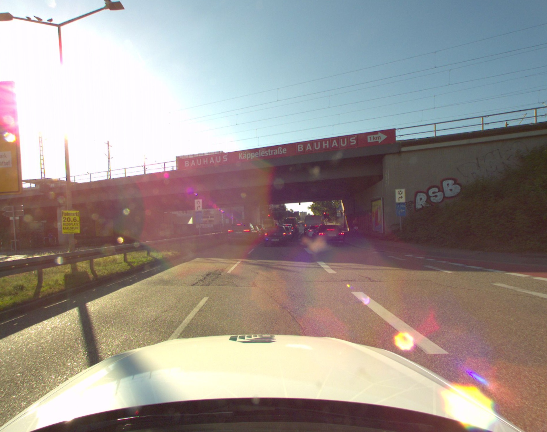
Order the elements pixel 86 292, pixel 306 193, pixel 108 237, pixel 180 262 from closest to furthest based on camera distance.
pixel 86 292 < pixel 180 262 < pixel 306 193 < pixel 108 237

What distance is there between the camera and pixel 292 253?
14.6 meters

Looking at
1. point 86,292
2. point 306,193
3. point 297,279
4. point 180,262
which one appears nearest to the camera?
point 86,292

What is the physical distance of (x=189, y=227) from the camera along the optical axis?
67619 millimetres

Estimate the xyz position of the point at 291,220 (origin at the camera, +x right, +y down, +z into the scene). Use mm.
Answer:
(2594, 741, 43316)

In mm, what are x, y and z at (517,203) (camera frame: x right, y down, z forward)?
(10812, -536, 13580)

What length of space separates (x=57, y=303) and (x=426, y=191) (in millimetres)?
21369

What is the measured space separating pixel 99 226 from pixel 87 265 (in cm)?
3340

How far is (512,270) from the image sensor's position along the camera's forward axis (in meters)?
8.50

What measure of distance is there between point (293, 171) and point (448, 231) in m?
12.9

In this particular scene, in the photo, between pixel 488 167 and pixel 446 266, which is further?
pixel 488 167

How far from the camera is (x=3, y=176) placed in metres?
6.98

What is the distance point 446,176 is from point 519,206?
7346 mm

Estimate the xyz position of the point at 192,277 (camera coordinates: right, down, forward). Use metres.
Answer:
(-2.42, 1.78, 7.95)

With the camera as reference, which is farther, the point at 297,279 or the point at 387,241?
the point at 387,241

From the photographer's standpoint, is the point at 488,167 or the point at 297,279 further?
the point at 488,167

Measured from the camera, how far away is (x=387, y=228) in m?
21.1

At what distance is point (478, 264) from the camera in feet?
32.0

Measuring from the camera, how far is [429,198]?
65.8 feet

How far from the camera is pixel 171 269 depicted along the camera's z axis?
955 centimetres

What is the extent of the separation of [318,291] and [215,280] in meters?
2.82

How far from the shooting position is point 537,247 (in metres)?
11.6

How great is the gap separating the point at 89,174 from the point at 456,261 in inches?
1280
